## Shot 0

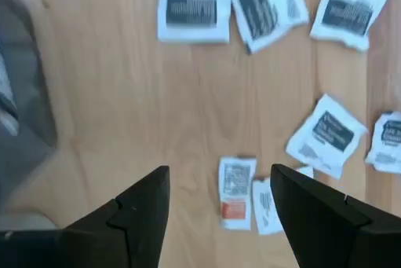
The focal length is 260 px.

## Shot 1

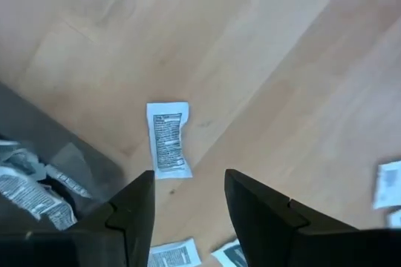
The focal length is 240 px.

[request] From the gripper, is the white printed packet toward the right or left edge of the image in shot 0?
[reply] right
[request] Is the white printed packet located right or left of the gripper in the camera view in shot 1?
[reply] right
